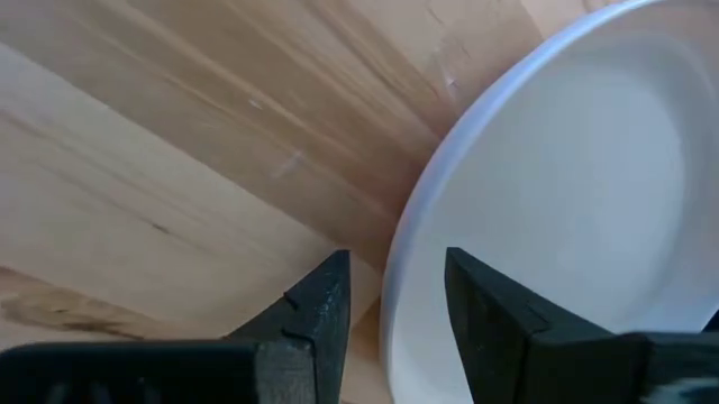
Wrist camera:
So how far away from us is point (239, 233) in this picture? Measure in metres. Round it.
0.10

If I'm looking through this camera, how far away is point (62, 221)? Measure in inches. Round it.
3

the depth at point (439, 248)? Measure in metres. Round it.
0.12

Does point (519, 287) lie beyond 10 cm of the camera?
no

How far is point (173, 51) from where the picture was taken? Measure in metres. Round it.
0.08

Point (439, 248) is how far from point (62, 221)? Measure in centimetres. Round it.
10

